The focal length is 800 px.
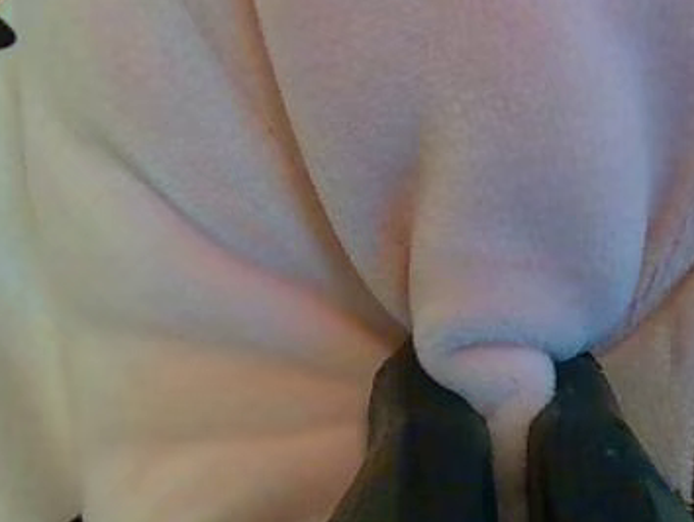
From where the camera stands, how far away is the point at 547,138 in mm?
75

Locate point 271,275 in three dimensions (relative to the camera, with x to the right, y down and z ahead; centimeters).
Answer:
(-0.9, 0.2, 10.0)

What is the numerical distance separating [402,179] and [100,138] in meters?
0.041

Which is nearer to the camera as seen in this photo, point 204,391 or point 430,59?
point 430,59

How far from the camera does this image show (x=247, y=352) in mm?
102

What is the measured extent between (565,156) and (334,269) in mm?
33

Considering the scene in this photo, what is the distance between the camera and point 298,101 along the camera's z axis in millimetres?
85

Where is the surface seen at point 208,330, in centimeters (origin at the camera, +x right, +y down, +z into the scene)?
(-1.7, 0.9, 10.2)

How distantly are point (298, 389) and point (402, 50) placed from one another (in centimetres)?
4.4

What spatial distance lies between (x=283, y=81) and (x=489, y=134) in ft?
0.076

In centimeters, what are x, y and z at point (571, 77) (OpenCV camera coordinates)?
(2.1, -1.7, 7.4)

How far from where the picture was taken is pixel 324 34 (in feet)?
0.258

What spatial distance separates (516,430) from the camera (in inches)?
2.97

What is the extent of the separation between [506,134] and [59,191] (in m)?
0.062

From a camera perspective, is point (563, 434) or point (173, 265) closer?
point (563, 434)

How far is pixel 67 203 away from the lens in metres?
0.107

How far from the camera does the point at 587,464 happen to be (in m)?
0.069

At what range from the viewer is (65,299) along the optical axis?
0.112 metres

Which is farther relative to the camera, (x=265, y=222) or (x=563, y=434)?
(x=265, y=222)

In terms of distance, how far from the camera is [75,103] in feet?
0.335
